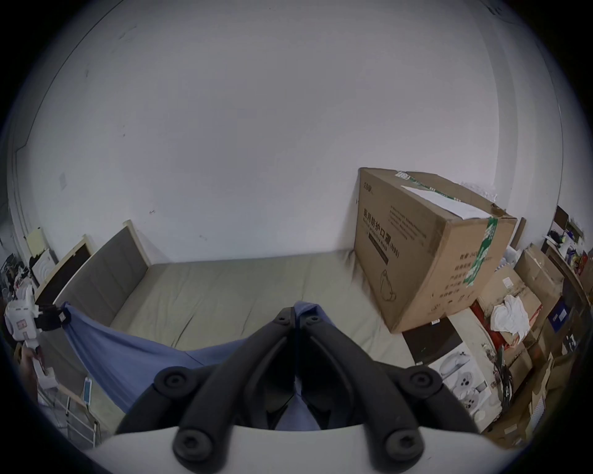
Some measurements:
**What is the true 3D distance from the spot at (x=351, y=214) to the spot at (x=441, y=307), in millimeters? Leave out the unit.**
673

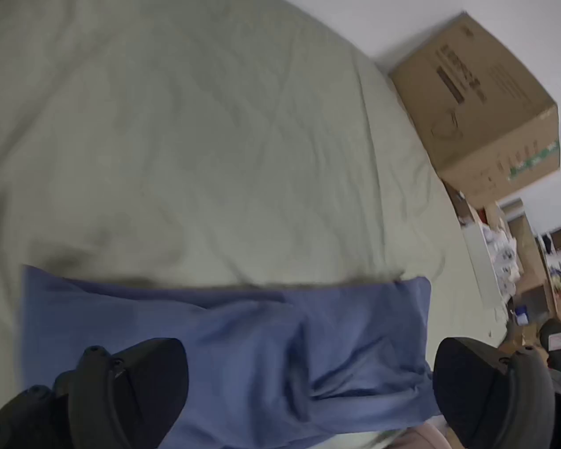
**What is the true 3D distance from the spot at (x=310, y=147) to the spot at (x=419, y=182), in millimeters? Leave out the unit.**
381

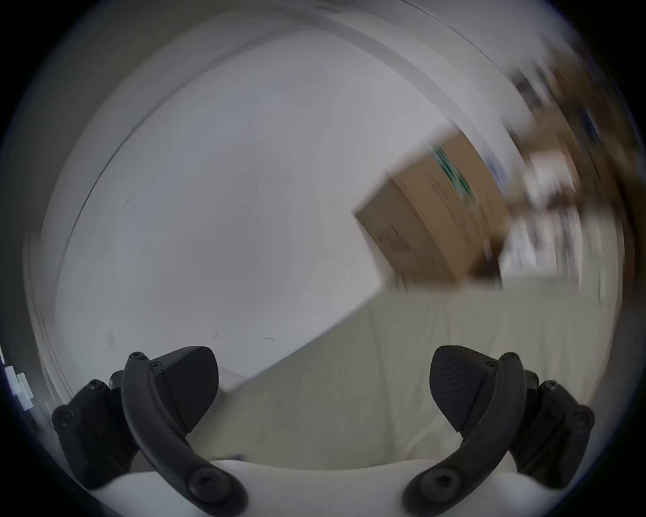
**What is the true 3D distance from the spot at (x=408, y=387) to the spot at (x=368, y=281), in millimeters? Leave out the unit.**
831

